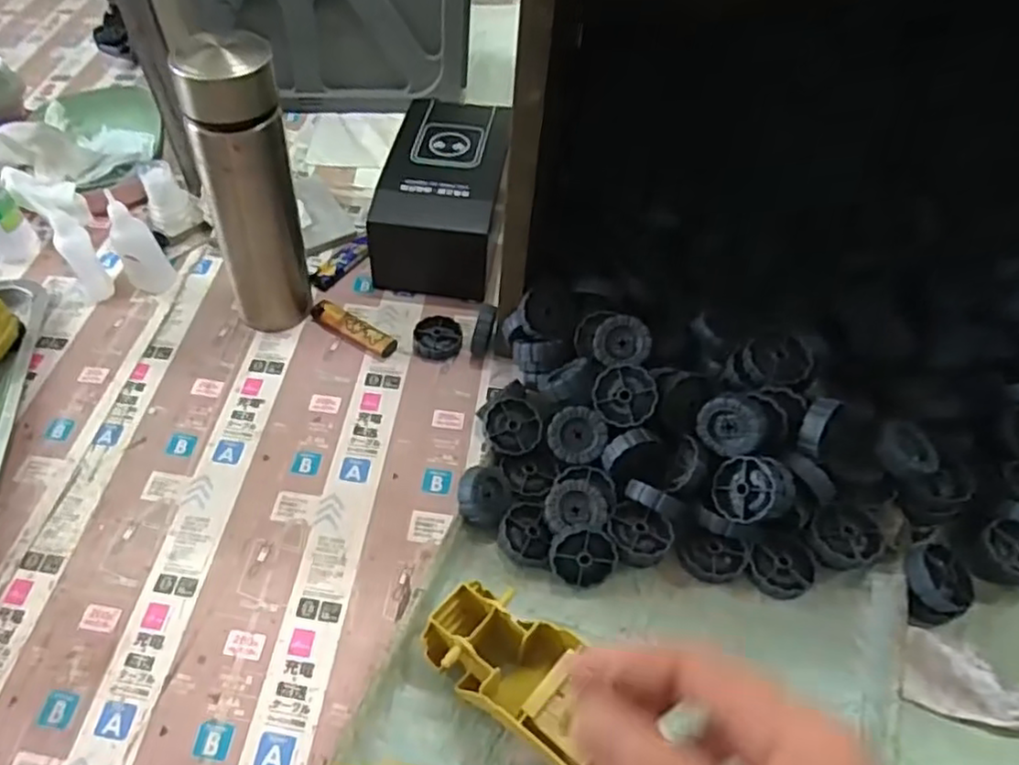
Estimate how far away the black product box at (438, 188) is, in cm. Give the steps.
Endpoints: (450, 102), (420, 294)
Actual span ≈ 16.9 cm
Apparent span = √((450 - 420)² + (294 - 102)²) = 194 px
Focal length ≈ 690 px
Depth = focal length × actual span / apparent span = 690 × 16.9 / 194 = 60.1 cm
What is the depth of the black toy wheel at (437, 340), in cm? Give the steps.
Endpoints: (412, 338), (463, 338)
Actual span ≈ 4.1 cm
Apparent span = 463 - 412 = 51 px
Depth = focal length × actual span / apparent span = 690 × 4.1 / 51 = 55.5 cm
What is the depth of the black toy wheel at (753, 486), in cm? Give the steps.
Endpoints: (711, 490), (796, 490)
Actual span ≈ 5.1 cm
Apparent span = 796 - 711 = 85 px
Depth = focal length × actual span / apparent span = 690 × 5.1 / 85 = 41.4 cm
